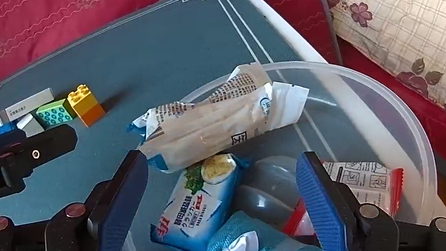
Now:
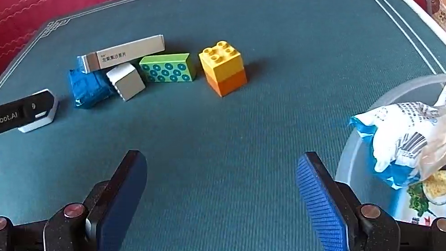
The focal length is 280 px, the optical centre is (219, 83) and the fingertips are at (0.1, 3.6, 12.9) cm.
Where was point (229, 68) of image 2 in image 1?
[85, 105]
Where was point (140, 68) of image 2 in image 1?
[37, 116]
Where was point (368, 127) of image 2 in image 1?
[141, 129]
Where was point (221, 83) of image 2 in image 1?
[83, 117]
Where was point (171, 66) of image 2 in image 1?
[55, 111]
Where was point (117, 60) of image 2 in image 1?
[20, 113]
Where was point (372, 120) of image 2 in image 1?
[140, 123]
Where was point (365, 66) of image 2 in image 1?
[195, 77]
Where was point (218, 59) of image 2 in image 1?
[76, 99]
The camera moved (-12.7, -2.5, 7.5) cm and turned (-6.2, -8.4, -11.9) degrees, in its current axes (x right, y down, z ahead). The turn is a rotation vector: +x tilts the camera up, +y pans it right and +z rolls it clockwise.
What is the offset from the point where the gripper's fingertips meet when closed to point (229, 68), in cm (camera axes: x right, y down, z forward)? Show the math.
In image 1: (85, 105)
Lens distortion: too large to triangulate
Estimated depth ≈ 26.9 cm
Right of the camera = (x - centre x) · depth / focal length = (229 - 219) · 26.9 / 280 = 1.0 cm
Down from the camera = (y - centre y) · depth / focal length = (68 - 83) · 26.9 / 280 = -1.4 cm
From the fingertips = (right, down, depth) - fingertips = (1.0, -1.4, 26.9) - (0.1, 3.6, 12.9) = (0.9, -5.0, 14.0) cm
Would closing now pinch that exact spot? no
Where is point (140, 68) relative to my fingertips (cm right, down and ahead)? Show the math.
In image 1: (37, 116)
Lens distortion: too large to triangulate
Estimated depth ≈ 32.6 cm
Right of the camera ≈ -9.4 cm
Down from the camera ≈ -1.8 cm
From the fingertips = (right, down, depth) - fingertips = (-9.4, -1.8, 32.6) - (0.1, 3.6, 12.9) = (-9.5, -5.4, 19.7) cm
Would closing now pinch that exact spot? no
